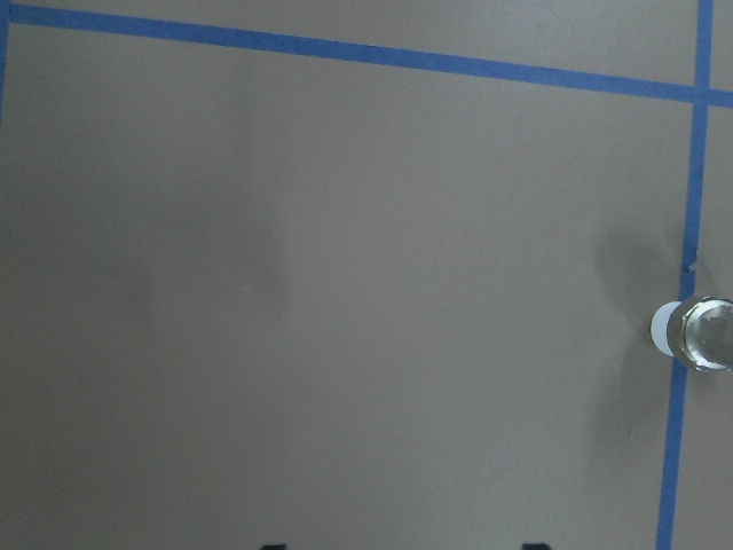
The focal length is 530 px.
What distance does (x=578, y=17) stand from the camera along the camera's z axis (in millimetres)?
312

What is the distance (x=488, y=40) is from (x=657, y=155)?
122 mm

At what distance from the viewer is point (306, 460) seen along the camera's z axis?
300mm

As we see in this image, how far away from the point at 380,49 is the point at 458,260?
12.8cm

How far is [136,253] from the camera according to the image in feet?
0.952

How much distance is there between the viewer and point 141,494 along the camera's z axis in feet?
0.956

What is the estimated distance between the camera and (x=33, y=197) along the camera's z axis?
0.285 meters

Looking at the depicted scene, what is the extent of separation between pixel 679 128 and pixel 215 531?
1.171ft

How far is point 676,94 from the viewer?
0.318m

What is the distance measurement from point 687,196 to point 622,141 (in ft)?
0.172

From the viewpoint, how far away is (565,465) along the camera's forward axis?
31.3cm

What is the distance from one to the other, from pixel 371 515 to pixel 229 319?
0.138m

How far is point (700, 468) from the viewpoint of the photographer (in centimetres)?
32.1

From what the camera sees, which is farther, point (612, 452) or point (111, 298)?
point (612, 452)

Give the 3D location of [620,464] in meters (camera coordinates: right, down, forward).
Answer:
(0.151, 0.112, 0.316)

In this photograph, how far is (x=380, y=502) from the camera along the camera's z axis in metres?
0.304

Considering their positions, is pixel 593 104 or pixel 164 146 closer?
pixel 164 146

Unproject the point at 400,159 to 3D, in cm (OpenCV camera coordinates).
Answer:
(1.9, -6.7, 30.3)

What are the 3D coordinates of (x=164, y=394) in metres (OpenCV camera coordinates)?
(-0.111, 0.065, 0.292)

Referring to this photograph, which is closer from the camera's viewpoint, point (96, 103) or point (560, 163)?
point (96, 103)

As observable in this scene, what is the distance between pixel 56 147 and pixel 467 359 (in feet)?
0.837
